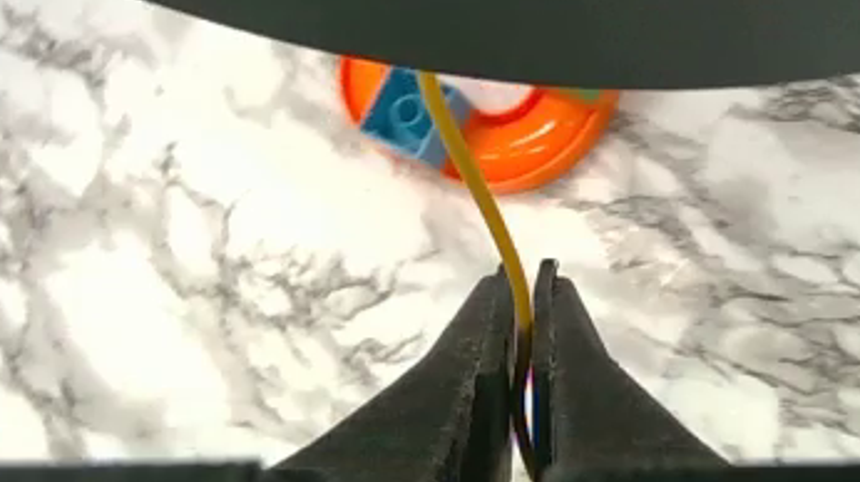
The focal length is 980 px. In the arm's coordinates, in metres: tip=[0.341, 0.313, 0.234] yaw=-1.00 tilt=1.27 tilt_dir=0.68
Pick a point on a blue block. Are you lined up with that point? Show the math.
Blue block: at (396, 120)
Where the gripper would land if lowered vertically: (748, 448)
Gap right in the picture ~ -0.122 m
Gap up in the picture ~ 0.126 m
Picture right, in the arm's axes = (cos(yaw), sin(yaw)) = (cos(-1.00), sin(-1.00)) = (0.540, -0.841)
Picture up, in the arm's axes = (-sin(yaw), cos(yaw)) = (0.841, 0.540)
Move = gap right * picture right + gap up * picture up = -0.122 * (0.540, -0.841) + 0.126 * (0.841, 0.540) = (0.040, 0.171) m
Target = tip + move = (0.341, 0.313) + (0.040, 0.171) = (0.381, 0.484) m
Distance to move = sqrt(0.040**2 + 0.171**2) = 0.176 m
Lined up (within 0.02 m)? 0.176 >= 0.02, so no
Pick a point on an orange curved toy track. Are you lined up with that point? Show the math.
Orange curved toy track: at (528, 145)
Where the gripper would land if lowered vertically: (748, 448)
Gap right in the picture ~ -0.076 m
Gap up in the picture ~ 0.119 m
Picture right, in the arm's axes = (cos(yaw), sin(yaw)) = (cos(-1.00), sin(-1.00)) = (0.540, -0.841)
Picture up, in the arm's axes = (-sin(yaw), cos(yaw)) = (0.841, 0.540)
Move = gap right * picture right + gap up * picture up = -0.076 * (0.540, -0.841) + 0.119 * (0.841, 0.540) = (0.059, 0.128) m
Target = tip + move = (0.341, 0.313) + (0.059, 0.128) = (0.400, 0.441) m
Distance to move = sqrt(0.059**2 + 0.128**2) = 0.141 m
Lined up (within 0.02 m)? 0.141 >= 0.02, so no
